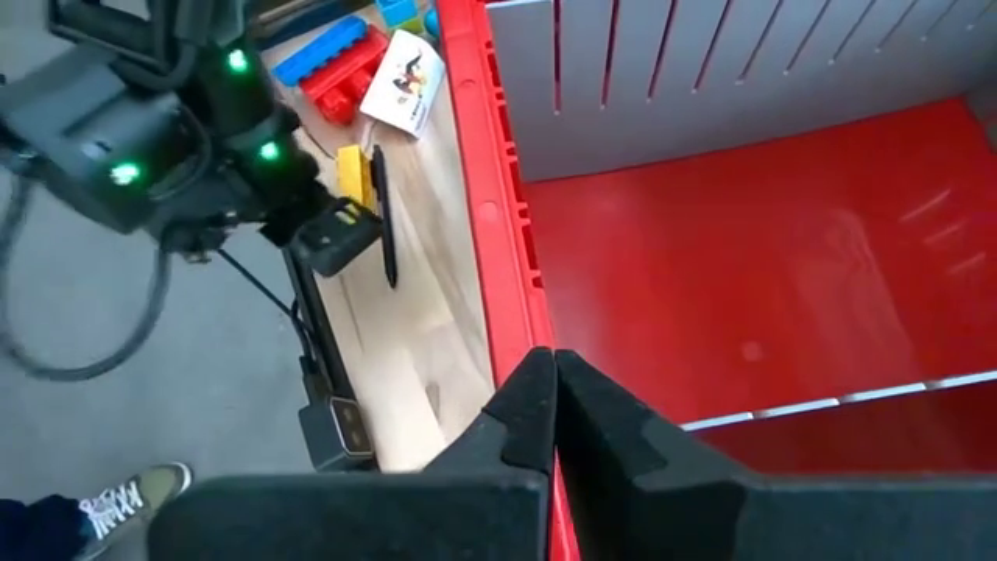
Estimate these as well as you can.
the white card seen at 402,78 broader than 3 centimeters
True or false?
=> True.
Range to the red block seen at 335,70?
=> About 44.5 centimeters.
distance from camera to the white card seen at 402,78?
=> About 44.2 centimeters.
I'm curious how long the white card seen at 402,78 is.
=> About 7.8 centimeters.
